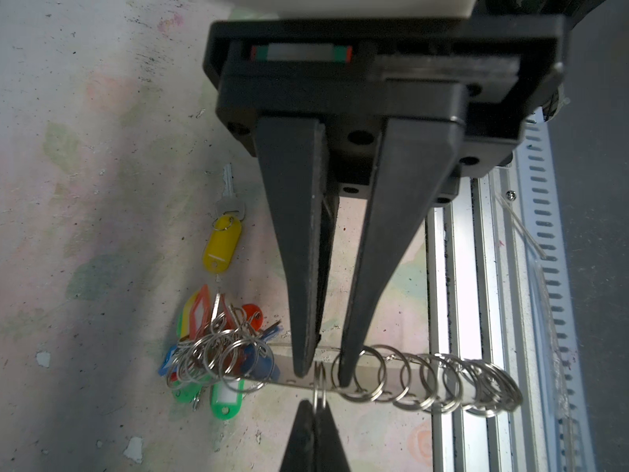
camera to the yellow tag at (223, 245) distance pls Answer: 8.8 inches
Camera distance of the aluminium rail at (475, 286)? Answer: 9.6 inches
So which is further, point (236, 268) or point (618, 222)? Answer: Point (618, 222)
